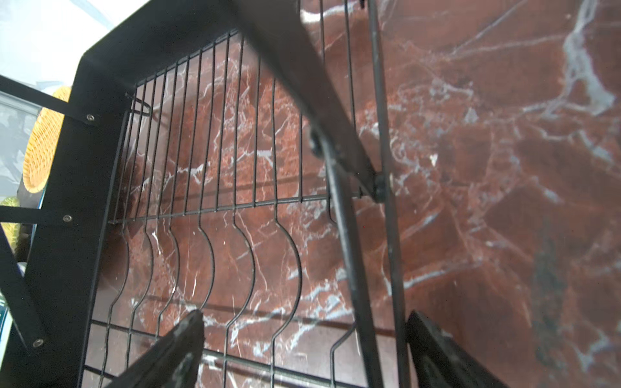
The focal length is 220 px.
<question>does the tool need to go right to center on the dish rack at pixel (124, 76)</question>
<answer>no</answer>
<question>Is the dish rack still farther away than 400mm along the line the tool tip is pointing?</question>
<answer>no</answer>
